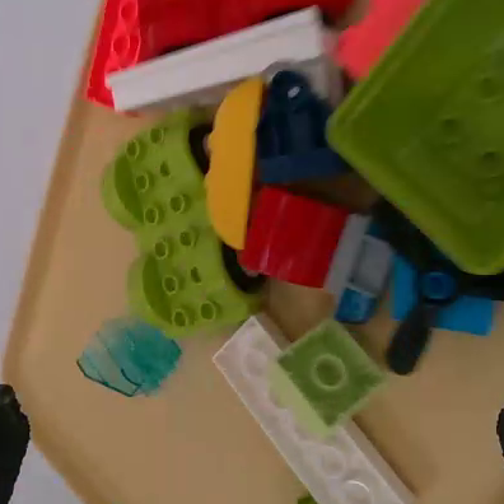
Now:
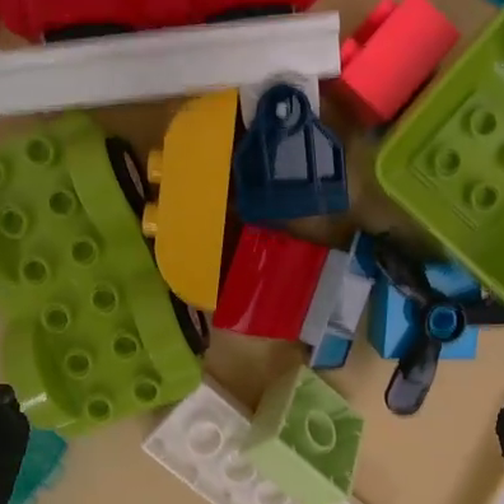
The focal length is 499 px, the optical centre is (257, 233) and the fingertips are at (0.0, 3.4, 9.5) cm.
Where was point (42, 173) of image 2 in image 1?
[157, 149]
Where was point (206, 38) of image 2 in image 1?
[234, 41]
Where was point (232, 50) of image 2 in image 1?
[250, 47]
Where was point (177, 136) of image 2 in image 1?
[221, 118]
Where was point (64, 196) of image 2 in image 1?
[166, 164]
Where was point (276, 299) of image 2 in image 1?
[293, 249]
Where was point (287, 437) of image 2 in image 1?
[286, 365]
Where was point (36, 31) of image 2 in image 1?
[152, 52]
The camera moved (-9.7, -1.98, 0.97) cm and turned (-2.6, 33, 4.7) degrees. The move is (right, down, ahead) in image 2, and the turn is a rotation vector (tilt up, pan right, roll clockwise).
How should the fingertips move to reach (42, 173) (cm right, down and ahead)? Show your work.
Match in image 1: (157, 149)
Lens distortion: small
With the camera's turn undone = (157, 149) rotated by (2.6, -33, -4.7) degrees = (-246, 115)
Parallax in x = -246 - 42 = -288 px
Pixels from centre = -246 - 257 = -503 px
Depth = (focal length × move right - pixels from centre × move ahead) / parallax = (499 × (-9.7) - (-503) × 0.97) / (-288) = (-4840.3 - (-487.91)) / (-288) = -4352.39 / (-288) = 15.1 cm
Right of the camera = (x - centre x) × depth / focal length = (42 - 257) × 15.1 / 499 = -6.5 cm
Down from the camera = (y - centre y) × depth / focal length = (173 - 233) × 15.1 / 499 = -1.8 cm
Offset = (right, down, depth) - fingertips = (-6.5, -1.8, 15.1) - (0.0, 3.4, 9.5) = (-6.5, -5.2, 5.6) cm
Between the fingers? no
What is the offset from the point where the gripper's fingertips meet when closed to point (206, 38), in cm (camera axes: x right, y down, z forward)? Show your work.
Match in image 1: (234, 41)
Lens distortion: small
With the camera's turn undone = (234, 41) rotated by (2.6, -33, -4.7) degrees = (-129, -20)
Parallax in x = -129 - 206 = -335 px
Pixels from centre = -129 - 257 = -386 px
Depth = (focal length × move right - pixels from centre × move ahead) / parallax = (499 × (-9.7) - (-386) × 0.97) / (-335) = (-4840.3 - (-374.42)) / (-335) = -4465.88 / (-335) = 13.3 cm
Right of the camera = (x - centre x) × depth / focal length = (206 - 257) × 13.3 / 499 = -1.4 cm
Down from the camera = (y - centre y) × depth / focal length = (38 - 233) × 13.3 / 499 = -5.2 cm
Offset = (right, down, depth) - fingertips = (-1.4, -5.2, 13.3) - (0.0, 3.4, 9.5) = (-1.4, -8.6, 3.8) cm
Between the fingers? no
